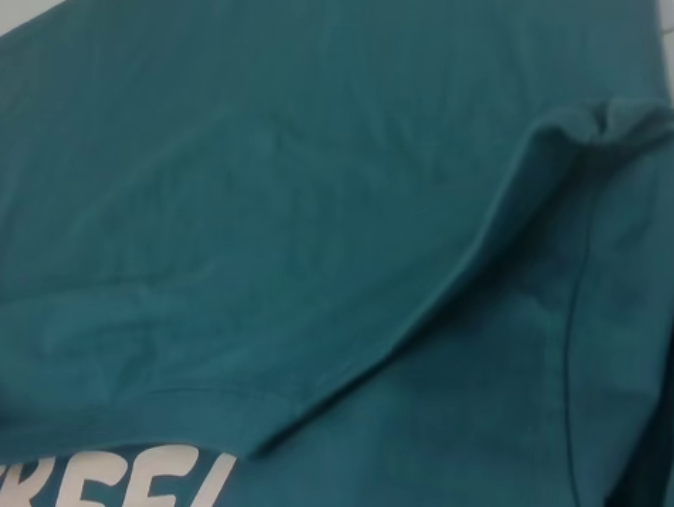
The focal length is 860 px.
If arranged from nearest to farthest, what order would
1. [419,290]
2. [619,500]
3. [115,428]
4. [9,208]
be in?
1. [619,500]
2. [419,290]
3. [115,428]
4. [9,208]

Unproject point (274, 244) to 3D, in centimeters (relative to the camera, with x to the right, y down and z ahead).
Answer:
(-2.9, -0.4, 39.3)

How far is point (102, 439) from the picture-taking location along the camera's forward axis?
38.3 centimetres

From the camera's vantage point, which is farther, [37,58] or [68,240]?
[37,58]

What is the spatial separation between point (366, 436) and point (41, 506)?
0.533 ft

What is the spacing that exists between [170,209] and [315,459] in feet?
0.586

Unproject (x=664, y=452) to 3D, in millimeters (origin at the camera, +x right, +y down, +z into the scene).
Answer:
(98, 60, 264)

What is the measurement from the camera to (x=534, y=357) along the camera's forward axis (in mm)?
298

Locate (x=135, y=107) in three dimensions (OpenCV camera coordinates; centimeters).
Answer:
(-12.1, -8.8, 51.4)

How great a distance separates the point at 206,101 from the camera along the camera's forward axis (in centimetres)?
48.1

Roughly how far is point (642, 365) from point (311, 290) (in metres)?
0.141

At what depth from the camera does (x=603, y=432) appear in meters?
0.272

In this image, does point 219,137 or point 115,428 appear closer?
point 115,428

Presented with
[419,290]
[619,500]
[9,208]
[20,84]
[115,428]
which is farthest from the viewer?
[20,84]

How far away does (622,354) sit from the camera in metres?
0.283

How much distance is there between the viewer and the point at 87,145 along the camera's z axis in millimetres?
519

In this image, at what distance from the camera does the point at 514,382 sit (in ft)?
0.972

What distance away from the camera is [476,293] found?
1.052ft

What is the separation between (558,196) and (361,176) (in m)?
0.098

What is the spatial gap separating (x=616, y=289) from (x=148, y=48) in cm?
35.5

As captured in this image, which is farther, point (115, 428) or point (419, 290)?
point (115, 428)

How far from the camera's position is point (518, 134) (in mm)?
355

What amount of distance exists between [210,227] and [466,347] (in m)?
0.161
